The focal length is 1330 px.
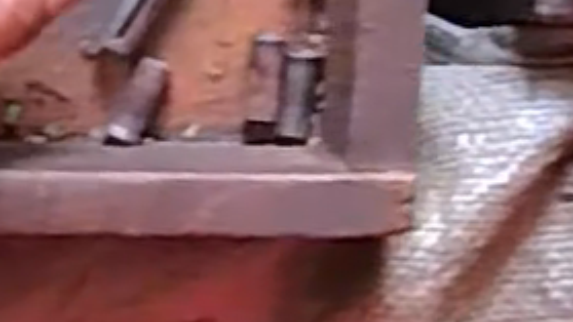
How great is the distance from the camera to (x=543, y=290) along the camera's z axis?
1.270 ft

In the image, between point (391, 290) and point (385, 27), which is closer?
point (385, 27)

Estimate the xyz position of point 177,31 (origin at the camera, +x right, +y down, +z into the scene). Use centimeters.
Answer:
(-3.2, -3.8, 38.7)

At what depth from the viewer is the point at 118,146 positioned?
38.3cm

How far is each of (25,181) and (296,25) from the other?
9.8 centimetres

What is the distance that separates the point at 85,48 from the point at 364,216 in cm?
10.1

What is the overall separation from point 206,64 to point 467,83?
0.07 m

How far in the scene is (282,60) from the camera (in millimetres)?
381

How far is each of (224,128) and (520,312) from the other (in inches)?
3.98

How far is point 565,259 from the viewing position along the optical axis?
38.5 centimetres

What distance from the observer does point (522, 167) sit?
371 millimetres

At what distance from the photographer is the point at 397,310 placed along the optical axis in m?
0.37

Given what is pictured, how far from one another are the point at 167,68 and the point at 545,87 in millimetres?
108

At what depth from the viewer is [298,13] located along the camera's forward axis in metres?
0.39

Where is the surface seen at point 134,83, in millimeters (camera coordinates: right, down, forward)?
(-43, -22, 379)

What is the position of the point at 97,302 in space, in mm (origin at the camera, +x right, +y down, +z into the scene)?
(-56, 42, 391)

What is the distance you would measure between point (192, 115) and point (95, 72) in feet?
0.10

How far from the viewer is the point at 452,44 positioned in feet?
1.31

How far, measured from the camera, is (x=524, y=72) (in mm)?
377
